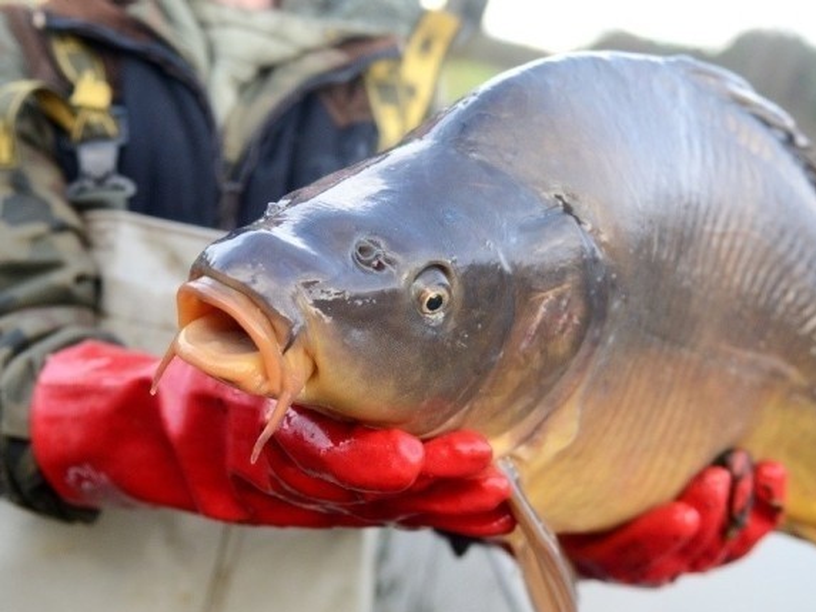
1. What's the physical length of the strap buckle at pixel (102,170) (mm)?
58 mm
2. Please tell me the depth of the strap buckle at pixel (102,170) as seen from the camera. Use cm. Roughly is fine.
89 cm
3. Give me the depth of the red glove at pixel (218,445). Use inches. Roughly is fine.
31 in
